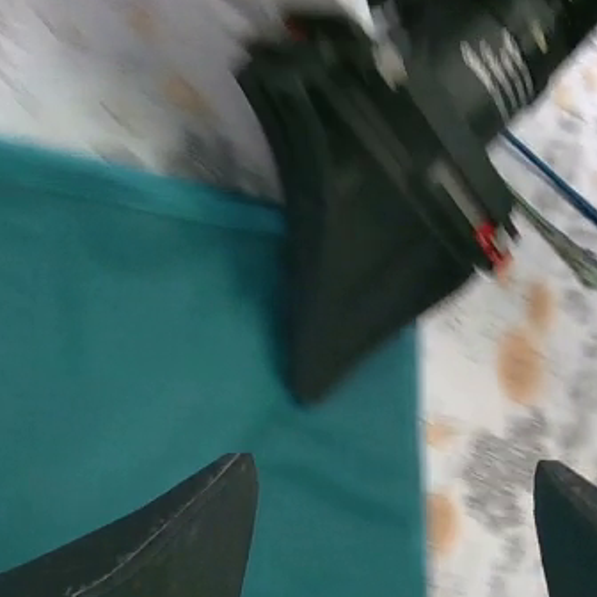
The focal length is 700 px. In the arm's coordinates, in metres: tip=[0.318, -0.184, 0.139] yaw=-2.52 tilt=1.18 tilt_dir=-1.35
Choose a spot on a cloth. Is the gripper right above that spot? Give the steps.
Cloth: pixel (59, 318)
Going straight down, the gripper lands at: (160, 477)
Error right in the picture ≈ -0.037 m
Error up in the picture ≈ 0.048 m
Picture right, in the arm's axes = (cos(yaw), sin(yaw)) = (cos(-2.52), sin(-2.52)) = (-0.813, -0.582)
Picture up, in the arm's axes = (-sin(yaw), cos(yaw)) = (0.582, -0.813)
Move = error right × picture right + error up × picture up = -0.037 × (-0.813, -0.582) + 0.048 × (0.582, -0.813) = (0.058, -0.017) m
New position = tip + move = (0.318, -0.184) + (0.058, -0.017) = (0.376, -0.201) m
Length of the move = √(0.058² + (-0.017)²) = 0.060 m
Lined up (within 0.02 m)? 0.060 ≥ 0.02, so no
